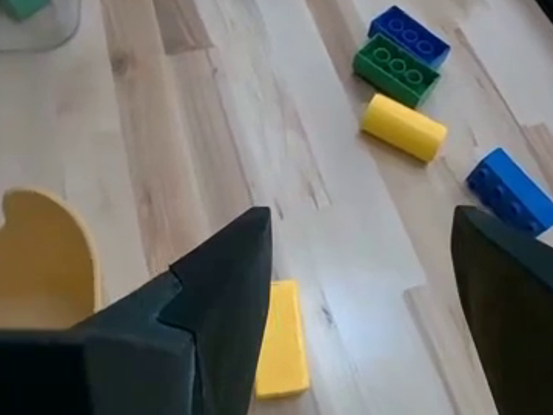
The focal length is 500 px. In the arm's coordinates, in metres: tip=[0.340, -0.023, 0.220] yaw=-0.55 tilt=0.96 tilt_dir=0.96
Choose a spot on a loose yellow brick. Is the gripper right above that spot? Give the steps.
Loose yellow brick: at (281, 337)
Where the gripper would land: (297, 380)
Offset right in the image ≈ -0.009 m
Offset up in the image ≈ 0.021 m
Image right, in the arm's axes = (cos(yaw), sin(yaw)) = (cos(-0.55), sin(-0.55)) = (0.853, -0.523)
Image up, in the arm's axes = (-sin(yaw), cos(yaw)) = (0.523, 0.853)
Move = offset right · image right + offset up · image up = -0.009 · (0.853, -0.523) + 0.021 · (0.523, 0.853) = (0.003, 0.023) m
New position = tip + move = (0.340, -0.023) + (0.003, 0.023) = (0.343, 0.000) m
Distance to move = √(0.003² + 0.023²) = 0.023 m
Lined up (within 0.02 m)? 0.023 ≥ 0.02, so no
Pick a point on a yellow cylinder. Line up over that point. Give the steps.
Yellow cylinder: at (405, 128)
Where the gripper would land: (297, 380)
Offset right in the image ≈ 0.077 m
Offset up in the image ≈ 0.171 m
Image right, in the arm's axes = (cos(yaw), sin(yaw)) = (cos(-0.55), sin(-0.55)) = (0.853, -0.523)
Image up, in the arm's axes = (-sin(yaw), cos(yaw)) = (0.523, 0.853)
Move = offset right · image right + offset up · image up = 0.077 · (0.853, -0.523) + 0.171 · (0.523, 0.853) = (0.155, 0.106) m
New position = tip + move = (0.340, -0.023) + (0.155, 0.106) = (0.495, 0.083) m
Distance to move = √(0.155² + 0.106²) = 0.188 m
Already lined up (within 0.02 m)? 0.188 ≥ 0.02, so no
